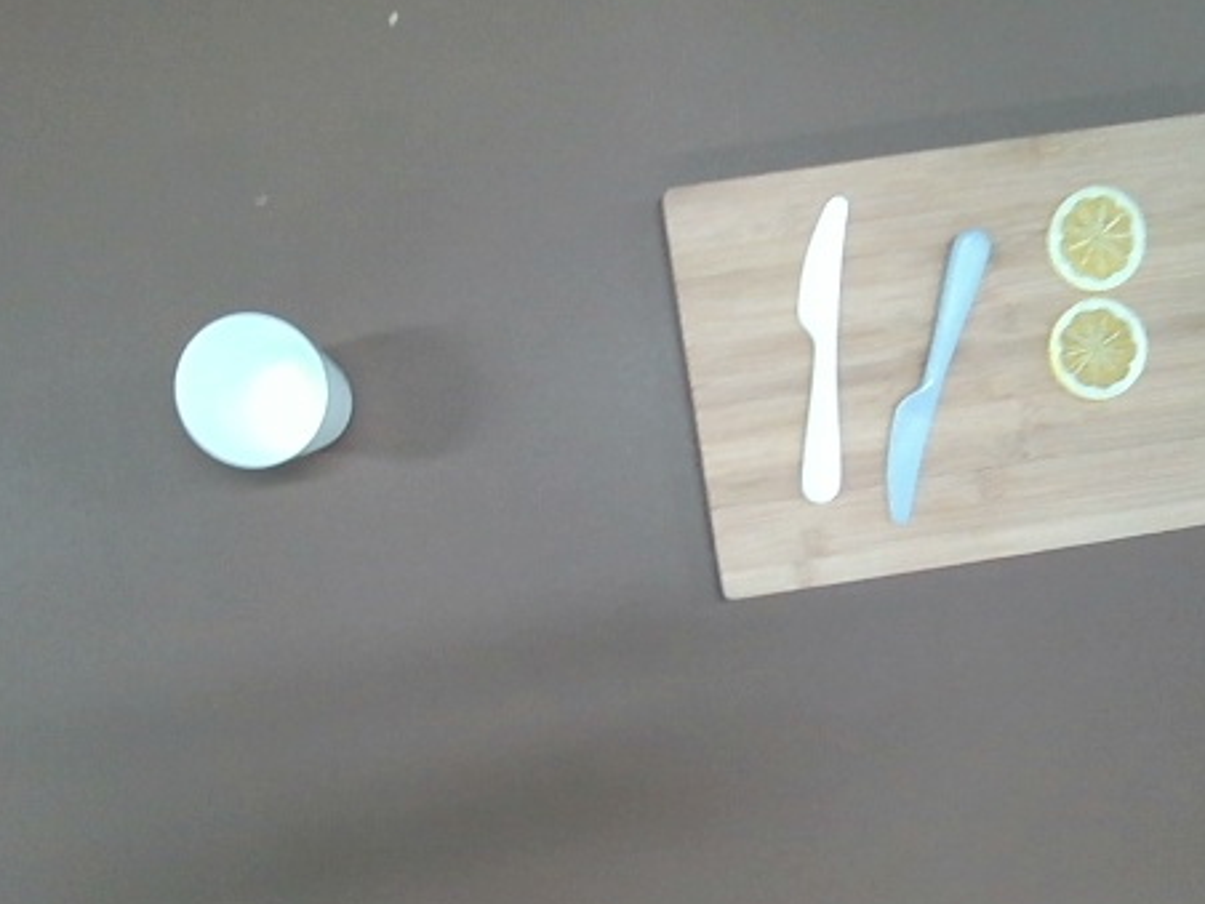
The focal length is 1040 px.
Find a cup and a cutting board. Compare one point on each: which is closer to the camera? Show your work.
Cup: at (262, 398), depth ≈ 52.2 cm
Cutting board: at (1033, 465), depth ≈ 61.0 cm
Comparison: 52.2 < 61.0
Closer to the camera: cup
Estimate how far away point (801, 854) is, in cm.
64.4
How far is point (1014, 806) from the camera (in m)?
0.645
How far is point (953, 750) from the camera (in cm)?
63.9
